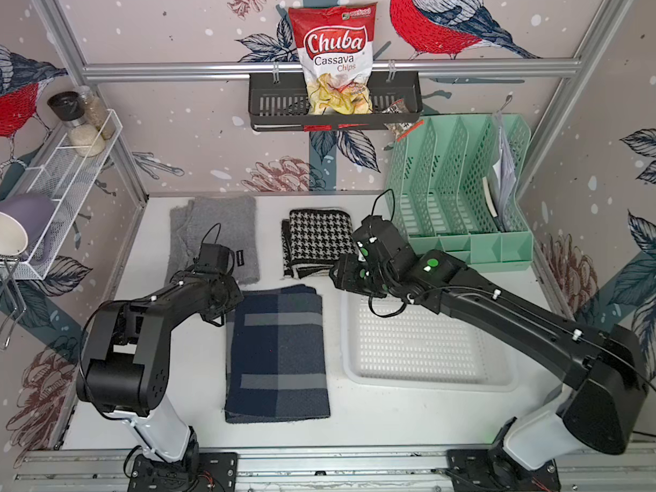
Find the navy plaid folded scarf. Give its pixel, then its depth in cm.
(278, 373), 85.7 cm
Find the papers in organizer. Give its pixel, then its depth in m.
(498, 188), 0.942 m
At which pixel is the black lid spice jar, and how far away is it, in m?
(70, 107), 0.793 m
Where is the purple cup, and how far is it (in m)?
(7, 227), 0.621 m
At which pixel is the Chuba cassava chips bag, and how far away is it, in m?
(339, 77), 0.866 m
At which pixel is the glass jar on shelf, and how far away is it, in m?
(94, 111), 0.865 m
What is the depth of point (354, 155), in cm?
120.3
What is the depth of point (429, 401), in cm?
82.7
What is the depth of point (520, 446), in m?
0.617
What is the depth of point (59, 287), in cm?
89.3
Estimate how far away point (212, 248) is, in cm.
79.7
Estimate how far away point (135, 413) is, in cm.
49.7
